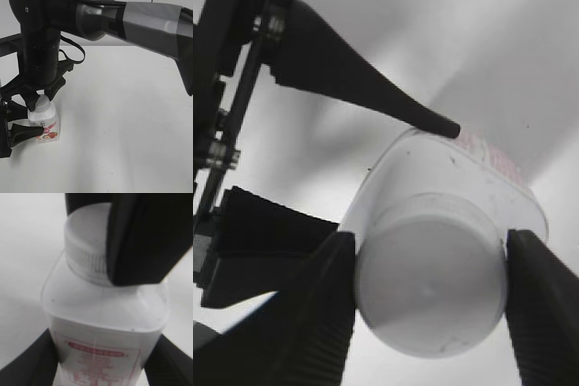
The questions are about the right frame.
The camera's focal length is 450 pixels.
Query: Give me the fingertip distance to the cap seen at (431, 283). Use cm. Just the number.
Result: 1.3
